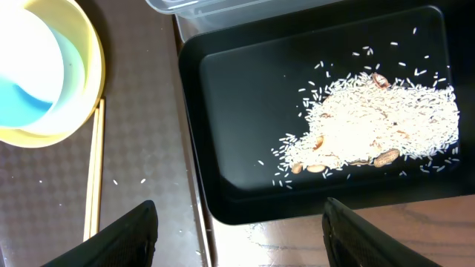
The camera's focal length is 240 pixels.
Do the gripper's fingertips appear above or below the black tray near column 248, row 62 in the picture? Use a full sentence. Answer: The gripper's fingertips appear below the black tray near column 248, row 62 in the picture.
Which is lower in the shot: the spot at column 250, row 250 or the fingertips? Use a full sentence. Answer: The spot at column 250, row 250 is lower in the shot.
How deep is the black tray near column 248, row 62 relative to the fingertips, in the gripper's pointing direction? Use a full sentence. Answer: Measured along the approach axis, the fingertips are short of the black tray by 193mm.
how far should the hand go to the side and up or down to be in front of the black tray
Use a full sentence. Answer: Before approaching the black tray, the arm must first move 13mm to the right and 32mm up.
